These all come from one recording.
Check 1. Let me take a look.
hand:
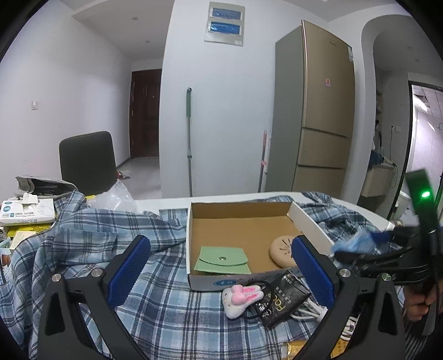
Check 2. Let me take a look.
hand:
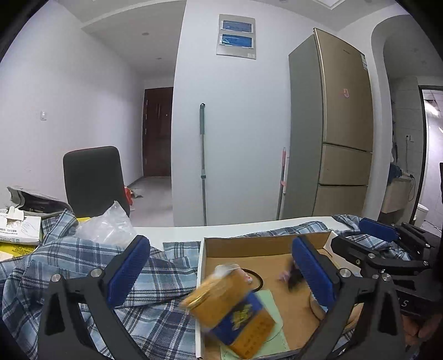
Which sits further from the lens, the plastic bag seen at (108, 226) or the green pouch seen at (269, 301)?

plastic bag

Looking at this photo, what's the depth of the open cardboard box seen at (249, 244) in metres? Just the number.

0.256

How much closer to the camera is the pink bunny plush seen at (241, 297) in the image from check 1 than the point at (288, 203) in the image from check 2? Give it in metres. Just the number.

1.195

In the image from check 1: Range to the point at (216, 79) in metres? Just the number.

1.173

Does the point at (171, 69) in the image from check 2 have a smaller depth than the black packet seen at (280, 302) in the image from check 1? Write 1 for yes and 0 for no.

0

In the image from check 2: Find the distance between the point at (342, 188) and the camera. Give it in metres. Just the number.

0.912

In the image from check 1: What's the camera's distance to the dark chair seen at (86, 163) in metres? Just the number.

0.713

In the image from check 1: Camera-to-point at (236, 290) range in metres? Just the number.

0.174

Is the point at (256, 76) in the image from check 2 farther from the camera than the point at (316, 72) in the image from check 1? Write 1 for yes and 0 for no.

1

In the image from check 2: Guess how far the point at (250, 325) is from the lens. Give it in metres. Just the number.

0.107

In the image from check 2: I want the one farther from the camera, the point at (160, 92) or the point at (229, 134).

point at (160, 92)

